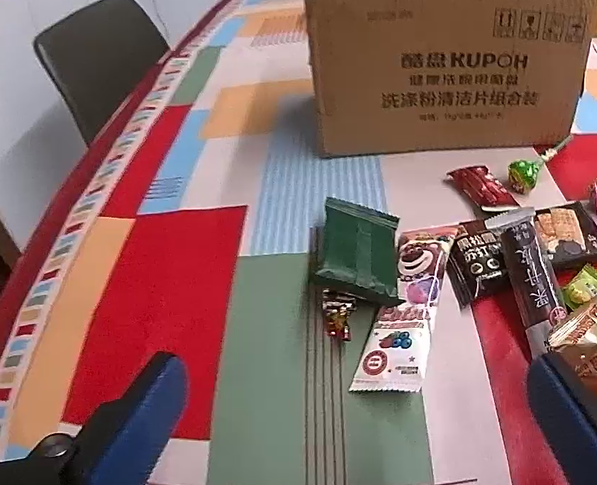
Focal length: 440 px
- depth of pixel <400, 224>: 11.8 inches
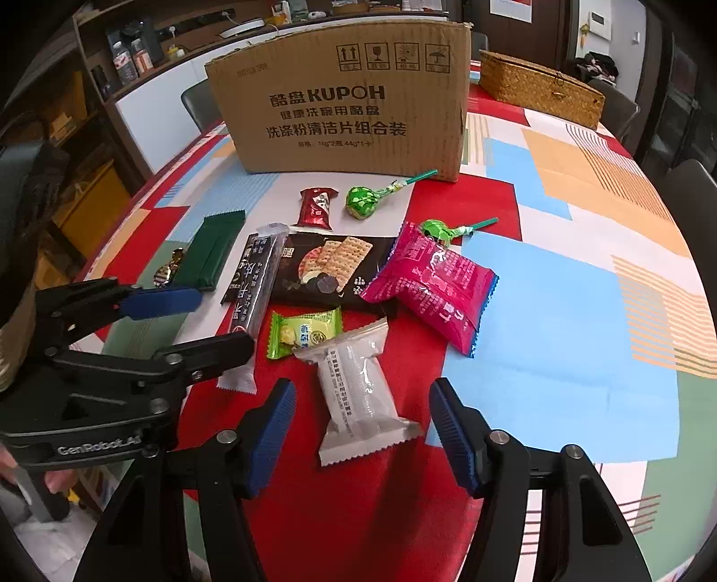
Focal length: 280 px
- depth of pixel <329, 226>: 7.9 inches
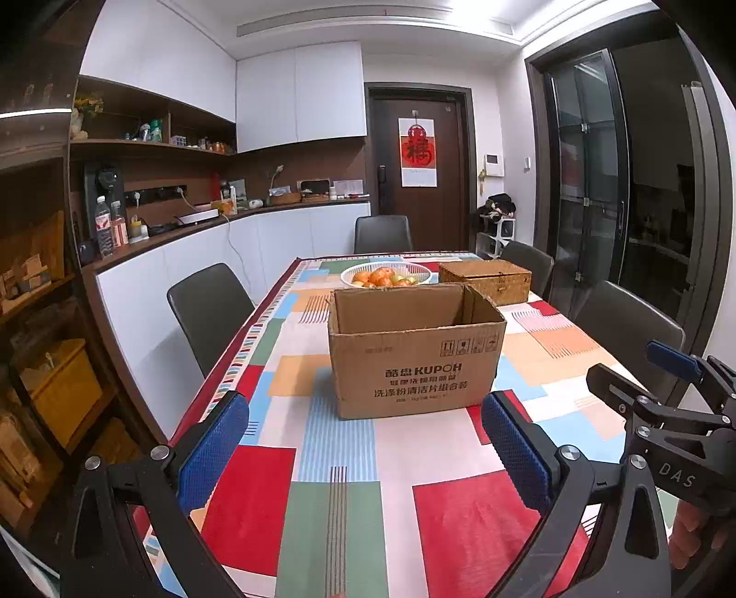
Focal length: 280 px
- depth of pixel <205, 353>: 31.7 inches
